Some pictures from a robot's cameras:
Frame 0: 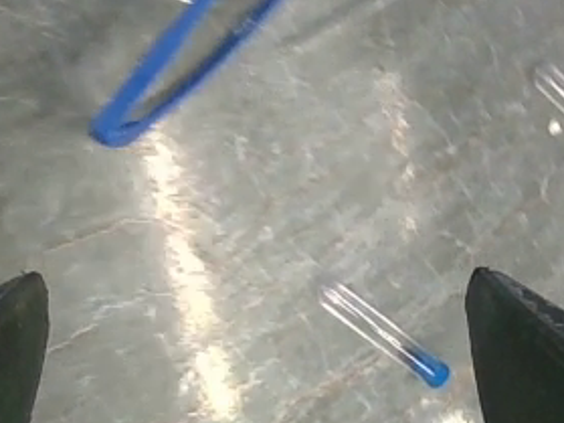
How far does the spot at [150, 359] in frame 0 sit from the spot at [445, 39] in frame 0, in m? Taking depth into account, the spot at [445, 39] in frame 0 and the spot at [150, 359] in frame 0 are 0.196 meters apart.
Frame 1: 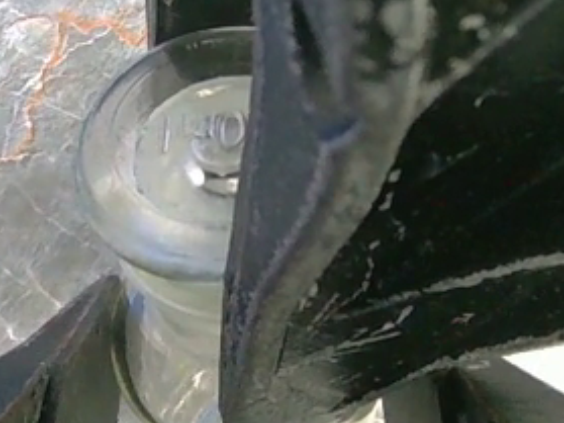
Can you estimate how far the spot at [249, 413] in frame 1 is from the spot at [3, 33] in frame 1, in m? The spot at [3, 33] in frame 1 and the spot at [249, 413] in frame 1 are 0.141 meters apart.
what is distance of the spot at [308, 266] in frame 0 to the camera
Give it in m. The spot at [308, 266] in frame 0 sits 0.356 meters from the camera.
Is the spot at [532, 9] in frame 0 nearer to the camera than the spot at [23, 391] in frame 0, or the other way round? Looking at the spot at [23, 391] in frame 0 and the spot at [532, 9] in frame 0, what sits nearer the lens is the spot at [23, 391] in frame 0.
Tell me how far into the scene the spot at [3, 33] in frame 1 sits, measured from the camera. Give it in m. The spot at [3, 33] in frame 1 sits 0.200 meters from the camera.
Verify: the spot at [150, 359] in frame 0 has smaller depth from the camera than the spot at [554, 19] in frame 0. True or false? true
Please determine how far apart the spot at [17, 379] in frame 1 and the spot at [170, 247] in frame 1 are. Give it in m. In the real scene, the spot at [17, 379] in frame 1 and the spot at [170, 247] in frame 1 are separated by 0.024 meters, point to point.
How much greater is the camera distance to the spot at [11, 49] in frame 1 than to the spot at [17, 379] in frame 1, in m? Along the optical axis, the spot at [11, 49] in frame 1 is offset behind the spot at [17, 379] in frame 1 by 0.107 meters.
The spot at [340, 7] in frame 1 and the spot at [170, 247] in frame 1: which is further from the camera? Of the pair the spot at [340, 7] in frame 1 and the spot at [170, 247] in frame 1, the one farther out is the spot at [170, 247] in frame 1.
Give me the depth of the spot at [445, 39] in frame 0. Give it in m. From the lens, the spot at [445, 39] in frame 0 is about 0.369 meters away.
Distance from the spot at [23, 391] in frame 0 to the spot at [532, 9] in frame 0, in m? Measured in 3D, the distance from the spot at [532, 9] in frame 0 to the spot at [23, 391] in frame 0 is 0.331 meters.
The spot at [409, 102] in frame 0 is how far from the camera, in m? Seen from the camera, the spot at [409, 102] in frame 0 lies at a depth of 0.365 meters.
